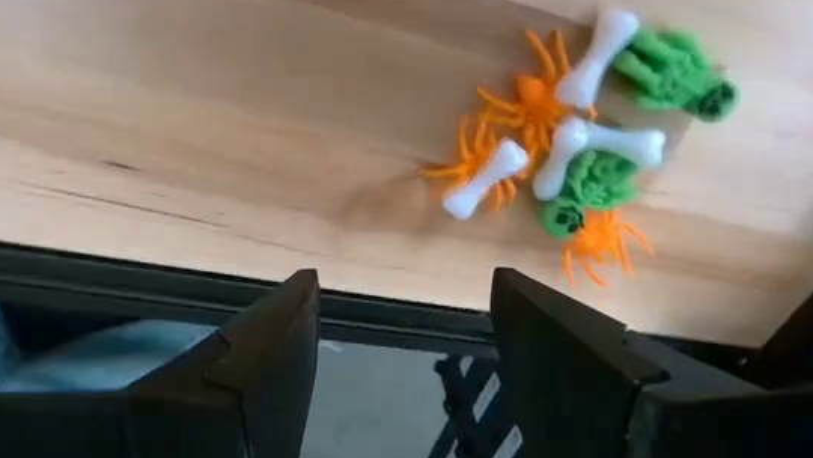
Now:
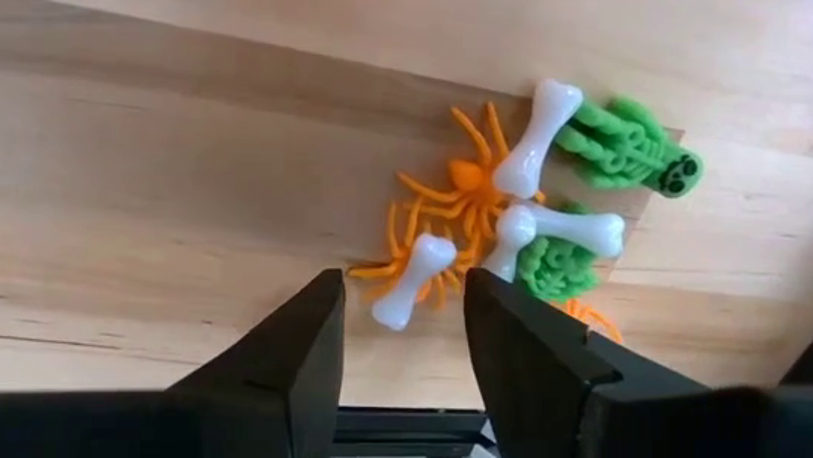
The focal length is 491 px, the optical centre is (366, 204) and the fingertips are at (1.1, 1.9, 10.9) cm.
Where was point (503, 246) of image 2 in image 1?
[557, 153]
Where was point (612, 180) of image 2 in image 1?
[657, 101]
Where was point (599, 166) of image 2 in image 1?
[648, 88]
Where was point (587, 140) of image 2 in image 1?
[639, 64]
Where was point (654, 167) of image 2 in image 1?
[695, 93]
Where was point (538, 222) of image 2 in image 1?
[590, 134]
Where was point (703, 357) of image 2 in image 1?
[722, 287]
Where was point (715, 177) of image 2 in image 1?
[751, 111]
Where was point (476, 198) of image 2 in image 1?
[537, 112]
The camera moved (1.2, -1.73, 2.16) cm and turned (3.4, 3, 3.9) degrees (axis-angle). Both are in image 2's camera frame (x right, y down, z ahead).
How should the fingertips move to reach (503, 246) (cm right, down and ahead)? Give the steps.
In image 1: (557, 153)
Lens distortion: small
With the camera's turn undone = (557, 153) rotated by (-3.4, -3, -3.9) degrees = (524, 171)
Parallax in y = 171 - 246 = -75 px
Pixels from centre = 171 - 204 = -33 px
Depth = (focal length · move down - pixels from centre · move ahead) / parallax = (491 · (-1.73) - (-33) · 2.16) / (-75) = (-849.43 - (-71.28)) / (-75) = -778.15 / (-75) = 10.4 cm
Right of the camera = (x - centre x) · depth / focal length = (503 - 366) · 10.4 / 491 = 2.9 cm
Down from the camera = (y - centre y) · depth / focal length = (246 - 204) · 10.4 / 491 = 0.9 cm
From the fingertips = (right, down, depth) - fingertips = (2.9, 0.9, 10.4) - (1.1, 1.9, 10.9) = (1.8, -1.0, -0.5) cm
Would the fingertips close on that exact spot? maybe
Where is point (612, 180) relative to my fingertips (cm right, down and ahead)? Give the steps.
In image 1: (657, 101)
Lens distortion: small
With the camera's turn undone = (657, 101) rotated by (-3.4, -3, -3.9) degrees = (614, 116)
Parallax in y = 116 - 180 = -64 px
Pixels from centre = 116 - 204 = -88 px
Depth = (focal length · move down - pixels from centre · move ahead) / parallax = (491 · (-1.73) - (-88) · 2.16) / (-64) = (-849.43 - (-190.08)) / (-64) = -659.35 / (-64) = 10.3 cm
Right of the camera = (x - centre x) · depth / focal length = (612 - 366) · 10.3 / 491 = 5.2 cm
Down from the camera = (y - centre y) · depth / focal length = (180 - 204) · 10.3 / 491 = -0.5 cm
From the fingertips = (right, down, depth) - fingertips = (5.2, -0.5, 10.3) - (1.1, 1.9, 10.9) = (4.1, -2.4, -0.6) cm
Would the fingertips close on that exact spot? no
